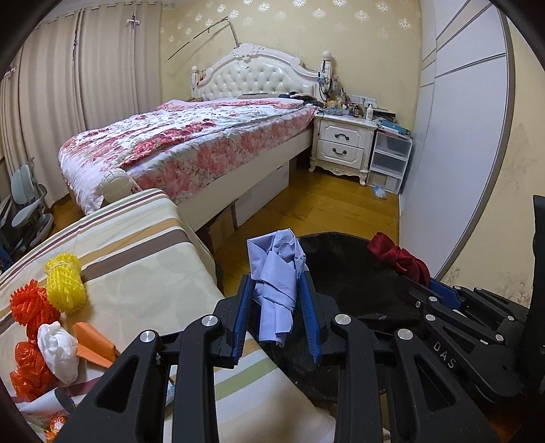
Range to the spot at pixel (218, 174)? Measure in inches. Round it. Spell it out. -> thirty-four inches
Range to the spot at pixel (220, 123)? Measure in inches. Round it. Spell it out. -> thirty-three inches
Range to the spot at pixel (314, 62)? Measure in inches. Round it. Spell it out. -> sixty-two inches
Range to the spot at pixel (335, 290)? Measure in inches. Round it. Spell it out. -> fourteen inches
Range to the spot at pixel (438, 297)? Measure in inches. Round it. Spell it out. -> four inches
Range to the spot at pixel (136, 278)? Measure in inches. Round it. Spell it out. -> seven inches
